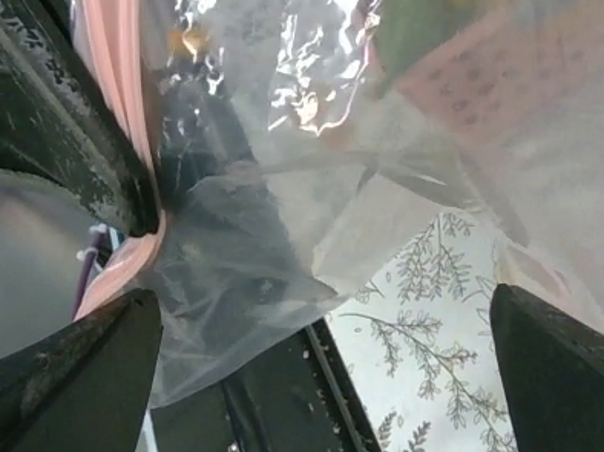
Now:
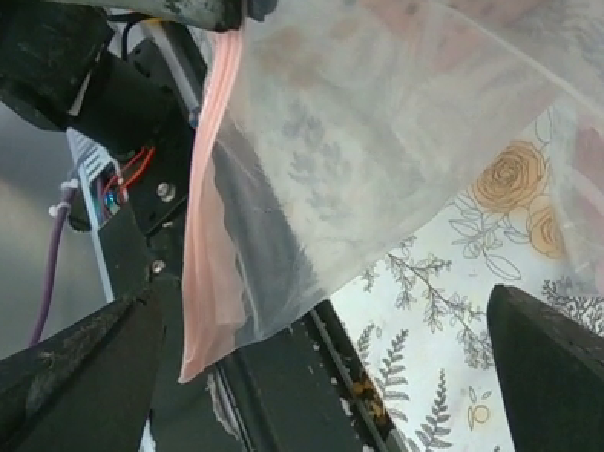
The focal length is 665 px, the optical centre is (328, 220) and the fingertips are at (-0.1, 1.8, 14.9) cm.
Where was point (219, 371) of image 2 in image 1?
[239, 443]
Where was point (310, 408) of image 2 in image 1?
out of view
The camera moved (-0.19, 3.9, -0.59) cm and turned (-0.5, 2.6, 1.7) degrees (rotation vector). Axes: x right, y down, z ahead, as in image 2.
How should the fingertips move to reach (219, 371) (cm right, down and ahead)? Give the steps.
In image 1: (239, 443)
Lens distortion: small
With the camera's turn undone = (239, 443) rotated by (0.5, -2.6, -1.7) degrees = (215, 441)
Parallax in y = 441 - 371 = 70 px
Pixels from centre = 441 - 220 = 221 px
Depth = (focal length × move down - pixels from centre × move ahead) / parallax = (665 × 3.9 - 221 × (-0.59)) / 70 = (2593.5 - (-130.39)) / 70 = 2723.89 / 70 = 38.9 cm
Right of the camera = (x - centre x) × depth / focal length = (219 - 328) × 38.9 / 665 = -6.4 cm
Down from the camera = (y - centre y) × depth / focal length = (371 - 220) × 38.9 / 665 = 8.8 cm
From the fingertips = (right, down, depth) - fingertips = (-6.4, 8.8, 38.9) - (-0.1, 1.8, 14.9) = (-6.3, 7.0, 24.0) cm
Would closing now pinch that exact spot? no
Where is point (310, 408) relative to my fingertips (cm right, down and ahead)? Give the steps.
In image 1: out of view, so can't triangulate
Estimated depth ≈ 34.0 cm
Right of the camera = (x - centre x) × depth / focal length = (310 - 328) × 34.0 / 665 = -0.9 cm
Down from the camera = (y - centre y) × depth / focal length = (408 - 220) × 34.0 / 665 = 9.6 cm
From the fingertips = (right, down, depth) - fingertips = (-0.9, 9.6, 34.0) - (-0.1, 1.8, 14.9) = (-0.8, 7.8, 19.1) cm
Would closing now pinch that exact spot? no
